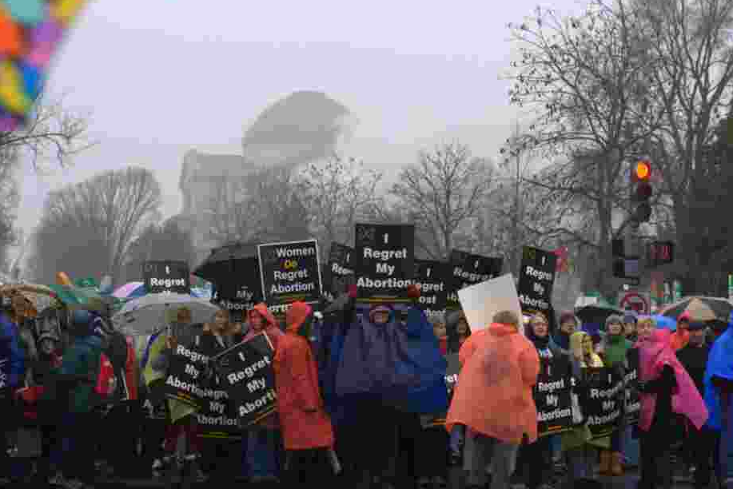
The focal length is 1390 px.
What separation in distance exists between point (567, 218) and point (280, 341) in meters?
36.4

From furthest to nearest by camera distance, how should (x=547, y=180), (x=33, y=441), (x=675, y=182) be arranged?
(x=675, y=182) → (x=547, y=180) → (x=33, y=441)

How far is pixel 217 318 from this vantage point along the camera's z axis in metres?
13.4

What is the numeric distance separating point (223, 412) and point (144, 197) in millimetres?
65407

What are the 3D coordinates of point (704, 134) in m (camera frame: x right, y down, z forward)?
(11.04, -3.59, 45.47)

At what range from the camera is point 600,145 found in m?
41.2

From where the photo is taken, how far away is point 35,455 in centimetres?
1211

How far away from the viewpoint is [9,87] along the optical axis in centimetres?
145

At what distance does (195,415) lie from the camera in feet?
43.1

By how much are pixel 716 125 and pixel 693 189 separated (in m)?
4.12

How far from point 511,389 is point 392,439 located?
4.52 ft

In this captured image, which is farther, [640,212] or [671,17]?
[671,17]

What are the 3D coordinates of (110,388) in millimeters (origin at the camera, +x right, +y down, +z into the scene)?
(-2237, 1262, 12135)

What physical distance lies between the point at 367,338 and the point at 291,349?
29.0 inches

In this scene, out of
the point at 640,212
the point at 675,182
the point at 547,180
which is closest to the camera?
the point at 640,212

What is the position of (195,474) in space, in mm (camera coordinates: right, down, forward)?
(-1622, 2179, 13159)

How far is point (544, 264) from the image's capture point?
14755 millimetres

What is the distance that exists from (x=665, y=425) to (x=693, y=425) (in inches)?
48.8

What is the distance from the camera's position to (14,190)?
4.19 m

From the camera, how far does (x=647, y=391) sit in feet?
40.3

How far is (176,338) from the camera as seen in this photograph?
13.8 m

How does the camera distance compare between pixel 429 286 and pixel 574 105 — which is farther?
pixel 574 105

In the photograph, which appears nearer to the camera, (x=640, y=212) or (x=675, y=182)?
(x=640, y=212)
